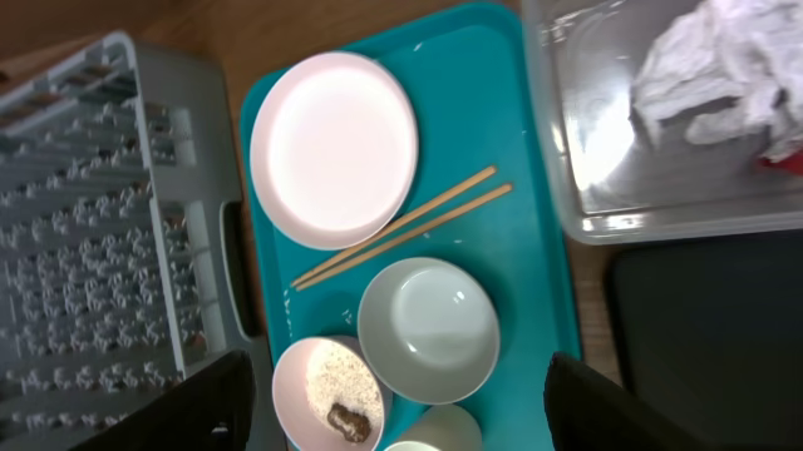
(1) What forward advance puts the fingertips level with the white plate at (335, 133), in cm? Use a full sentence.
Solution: The along-axis distance from the fingertips to the white plate at (335, 133) works out to 32 centimeters.
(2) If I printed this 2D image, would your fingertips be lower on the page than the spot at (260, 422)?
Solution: No.
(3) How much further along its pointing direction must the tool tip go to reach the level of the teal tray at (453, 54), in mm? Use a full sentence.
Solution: Only counting the approach direction, the teal tray at (453, 54) is forward of the fingertip plane by 312 millimeters.
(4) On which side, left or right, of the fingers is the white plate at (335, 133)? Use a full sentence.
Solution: Relative to the end effector, the white plate at (335, 133) falls on the left.
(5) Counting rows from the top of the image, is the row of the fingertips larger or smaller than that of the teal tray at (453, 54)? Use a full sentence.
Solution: The row number is larger for the fingertips.
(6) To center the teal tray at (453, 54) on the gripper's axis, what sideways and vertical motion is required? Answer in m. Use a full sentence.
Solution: Aligning the claw with the teal tray at (453, 54) in the gripper frame takes 0.05 meters to the right and 0.06 meters up.
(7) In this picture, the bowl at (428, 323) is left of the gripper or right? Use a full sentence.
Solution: To line up with the bowl at (428, 323), the gripper must shift right.
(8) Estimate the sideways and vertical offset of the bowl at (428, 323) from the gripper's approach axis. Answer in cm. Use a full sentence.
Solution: The alignment correction needed for the bowl at (428, 323) in the gripper frame is 3 centimeters to the right and 17 centimeters down.
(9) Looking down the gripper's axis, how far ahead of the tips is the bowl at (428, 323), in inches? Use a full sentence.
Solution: Projected onto the approach axis, the distance from the fingertips to the bowl at (428, 323) comes to 9 inches.
